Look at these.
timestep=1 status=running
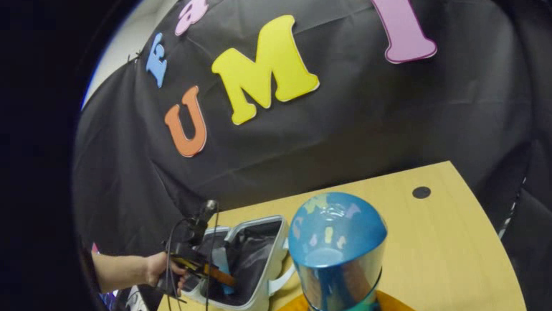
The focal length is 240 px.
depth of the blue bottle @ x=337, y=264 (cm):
6.1
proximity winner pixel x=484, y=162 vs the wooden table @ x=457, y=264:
wooden table @ x=457, y=264
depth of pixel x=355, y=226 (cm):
6.9
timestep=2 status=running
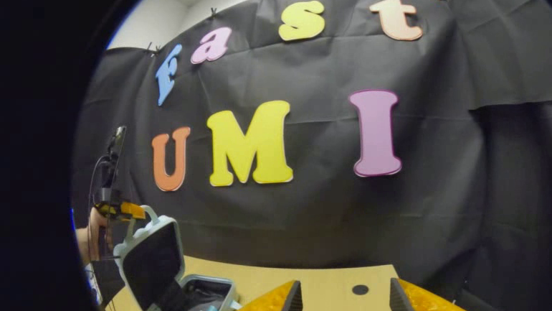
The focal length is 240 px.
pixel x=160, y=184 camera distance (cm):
95.0
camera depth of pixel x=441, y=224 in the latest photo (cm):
62.3
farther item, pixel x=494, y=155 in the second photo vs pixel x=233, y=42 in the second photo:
pixel x=233, y=42 in the second photo
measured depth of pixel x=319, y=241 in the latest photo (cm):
74.5
